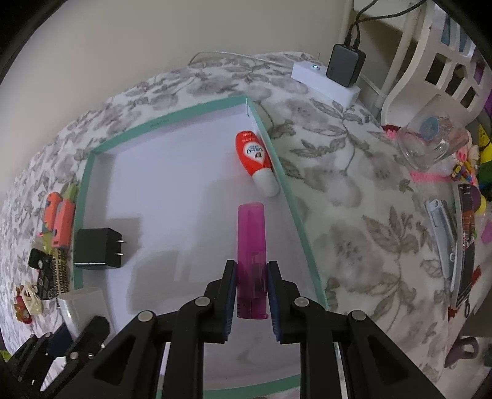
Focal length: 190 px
**Question:** Jaw opening for the magenta lighter-shaped stick?
**Answer:** Looks like 0.018 m.

**Question:** Which of these two is further from the camera: the dark adapter, the magenta lighter-shaped stick?
**Answer:** The dark adapter, by depth.

